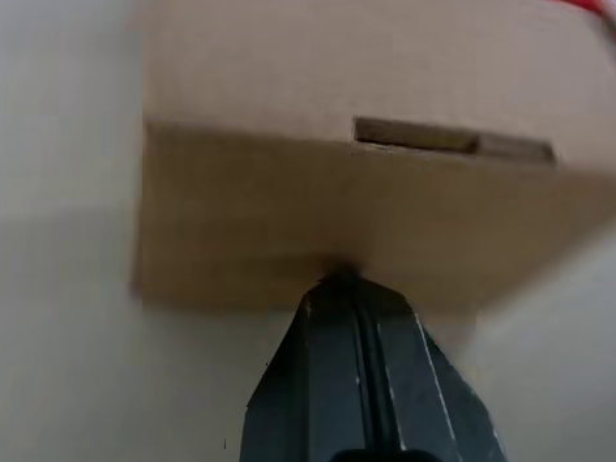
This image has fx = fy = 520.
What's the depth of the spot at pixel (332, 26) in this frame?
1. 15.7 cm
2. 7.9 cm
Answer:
2
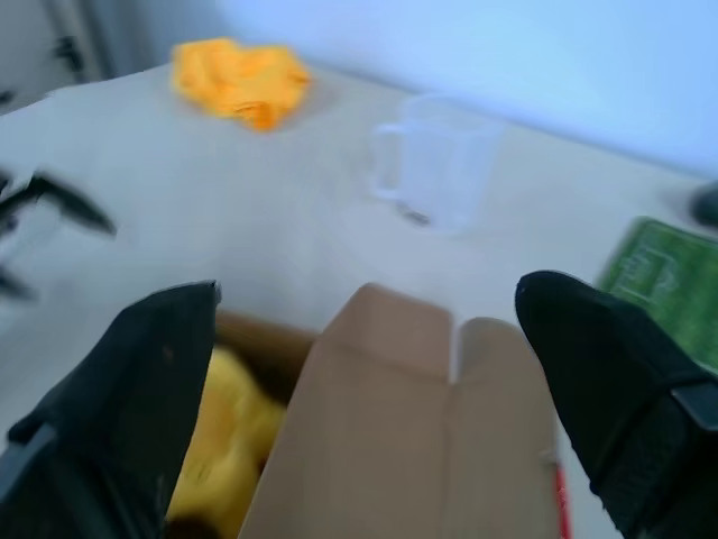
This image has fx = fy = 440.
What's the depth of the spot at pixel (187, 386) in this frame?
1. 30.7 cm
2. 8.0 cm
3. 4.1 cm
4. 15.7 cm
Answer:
2
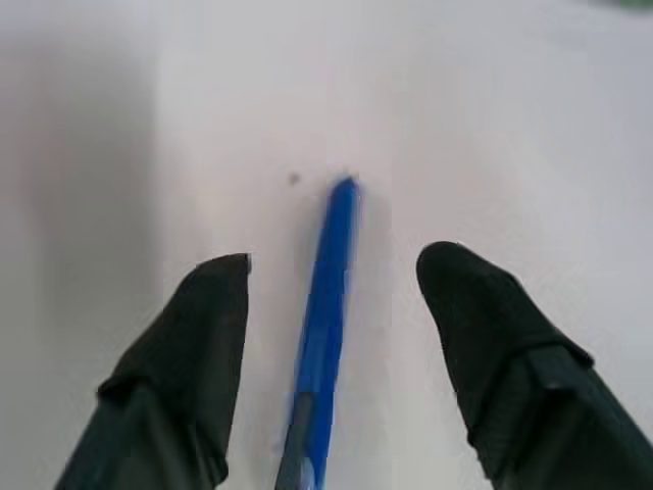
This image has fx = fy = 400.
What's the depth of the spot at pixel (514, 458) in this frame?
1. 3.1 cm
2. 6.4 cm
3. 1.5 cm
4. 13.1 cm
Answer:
2
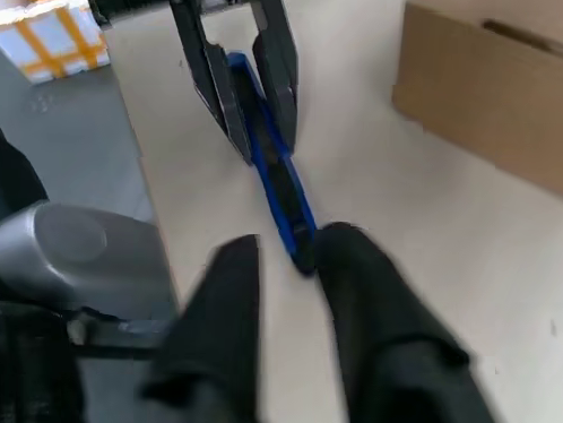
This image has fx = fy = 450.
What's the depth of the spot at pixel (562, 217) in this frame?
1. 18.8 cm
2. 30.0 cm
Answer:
1
